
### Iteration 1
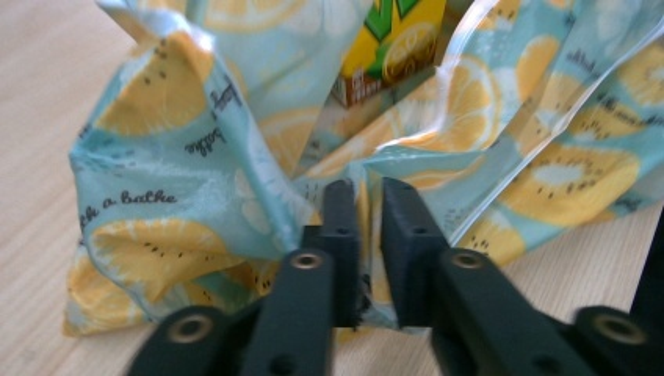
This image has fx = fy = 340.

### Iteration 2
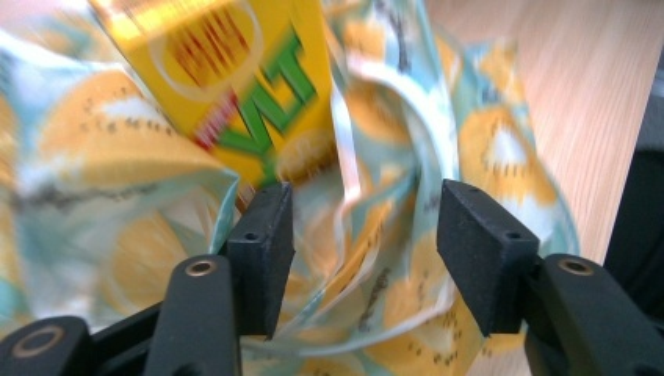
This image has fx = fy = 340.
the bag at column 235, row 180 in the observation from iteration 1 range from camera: 9.1 cm
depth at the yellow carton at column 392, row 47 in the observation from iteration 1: 17.1 cm
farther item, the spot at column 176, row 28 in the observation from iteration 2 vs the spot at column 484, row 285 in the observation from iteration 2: the spot at column 176, row 28 in the observation from iteration 2
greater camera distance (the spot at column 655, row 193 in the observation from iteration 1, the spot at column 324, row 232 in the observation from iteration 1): the spot at column 655, row 193 in the observation from iteration 1
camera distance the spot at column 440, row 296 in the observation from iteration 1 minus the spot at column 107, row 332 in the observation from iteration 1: -8.2 cm
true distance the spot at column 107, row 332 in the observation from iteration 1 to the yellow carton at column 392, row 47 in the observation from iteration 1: 18.9 cm
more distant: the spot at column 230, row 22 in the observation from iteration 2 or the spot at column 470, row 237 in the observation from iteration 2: the spot at column 230, row 22 in the observation from iteration 2
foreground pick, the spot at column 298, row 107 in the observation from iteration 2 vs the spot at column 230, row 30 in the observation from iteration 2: the spot at column 230, row 30 in the observation from iteration 2
